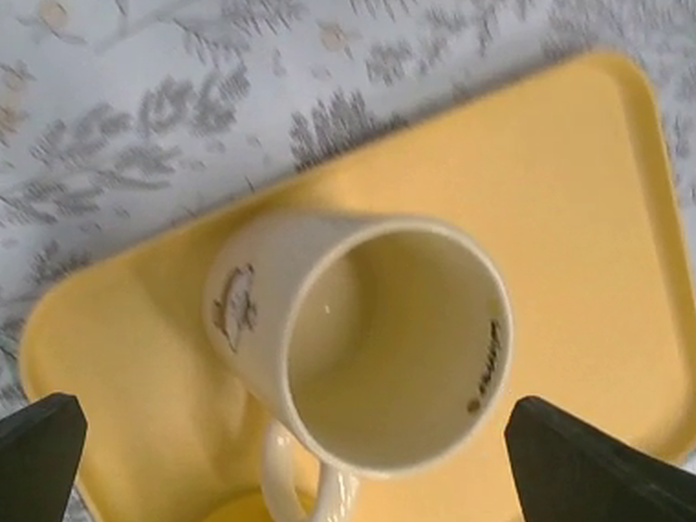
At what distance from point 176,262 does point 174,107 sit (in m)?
0.060

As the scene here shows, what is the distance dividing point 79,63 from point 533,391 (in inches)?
9.95

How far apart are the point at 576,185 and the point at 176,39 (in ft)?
0.646

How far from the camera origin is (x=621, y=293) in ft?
1.212

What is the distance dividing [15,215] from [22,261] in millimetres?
17

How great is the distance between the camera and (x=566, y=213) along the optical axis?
350 mm

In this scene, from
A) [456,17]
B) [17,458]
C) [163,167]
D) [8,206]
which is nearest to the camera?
[17,458]

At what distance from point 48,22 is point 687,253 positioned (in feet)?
1.035

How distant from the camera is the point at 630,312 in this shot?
374mm

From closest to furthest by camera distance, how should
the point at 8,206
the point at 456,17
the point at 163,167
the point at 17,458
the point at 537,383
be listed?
1. the point at 17,458
2. the point at 8,206
3. the point at 163,167
4. the point at 456,17
5. the point at 537,383

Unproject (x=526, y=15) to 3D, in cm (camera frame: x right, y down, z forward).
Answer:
(8.0, -11.0, 33.3)

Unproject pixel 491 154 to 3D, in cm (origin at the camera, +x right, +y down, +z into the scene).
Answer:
(6.5, -4.7, 33.1)

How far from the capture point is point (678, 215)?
364 millimetres

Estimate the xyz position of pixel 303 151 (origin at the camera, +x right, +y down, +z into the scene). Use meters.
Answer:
(-0.019, -0.045, 0.297)

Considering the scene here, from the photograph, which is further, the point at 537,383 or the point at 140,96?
the point at 537,383

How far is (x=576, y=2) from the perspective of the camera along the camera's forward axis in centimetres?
34.3

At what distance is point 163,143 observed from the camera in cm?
27.4

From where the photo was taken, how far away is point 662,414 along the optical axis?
1.282 feet

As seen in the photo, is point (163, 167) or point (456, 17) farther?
point (456, 17)

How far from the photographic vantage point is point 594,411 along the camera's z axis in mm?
371

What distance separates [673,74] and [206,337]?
267 mm

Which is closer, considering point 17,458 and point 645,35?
point 17,458

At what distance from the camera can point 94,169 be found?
26.4 cm
